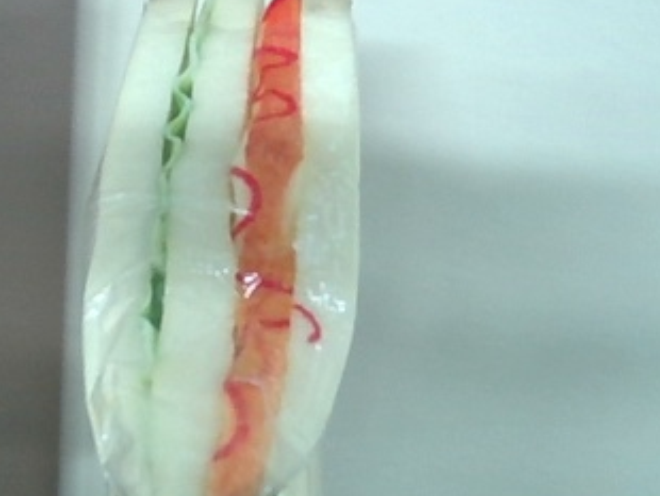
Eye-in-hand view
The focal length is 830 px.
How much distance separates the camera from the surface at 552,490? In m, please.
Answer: I'd estimate 0.313m.
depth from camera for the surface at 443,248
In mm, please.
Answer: Roughly 284mm from the viewpoint.
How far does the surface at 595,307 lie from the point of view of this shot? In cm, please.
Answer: Roughly 29.3cm from the viewpoint.
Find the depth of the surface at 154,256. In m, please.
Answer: I'd estimate 0.127m.
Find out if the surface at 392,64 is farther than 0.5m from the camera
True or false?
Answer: False
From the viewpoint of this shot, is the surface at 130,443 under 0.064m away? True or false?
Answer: False
